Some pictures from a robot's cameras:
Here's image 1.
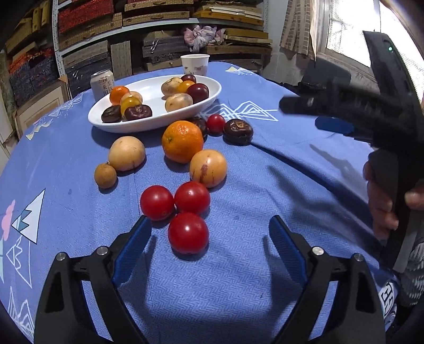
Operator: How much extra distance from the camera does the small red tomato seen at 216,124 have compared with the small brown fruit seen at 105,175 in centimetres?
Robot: 7.1 cm.
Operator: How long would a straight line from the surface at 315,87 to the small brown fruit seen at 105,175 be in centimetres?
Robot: 114.8 cm.
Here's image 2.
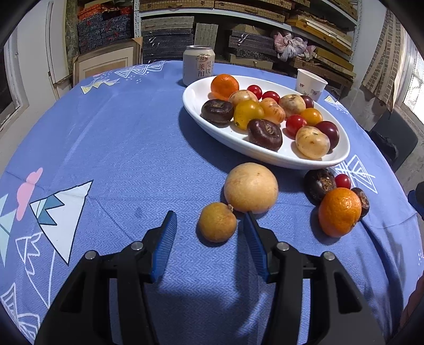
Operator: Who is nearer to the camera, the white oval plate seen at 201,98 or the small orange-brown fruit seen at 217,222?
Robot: The small orange-brown fruit.
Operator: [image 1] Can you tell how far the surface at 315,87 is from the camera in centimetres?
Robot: 77.4 cm.
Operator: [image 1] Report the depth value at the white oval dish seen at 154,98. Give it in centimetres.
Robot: 30.7 cm.
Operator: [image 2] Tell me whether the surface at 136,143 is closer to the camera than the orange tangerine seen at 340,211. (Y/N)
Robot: N.
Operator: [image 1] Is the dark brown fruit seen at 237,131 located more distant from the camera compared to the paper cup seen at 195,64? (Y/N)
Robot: N.
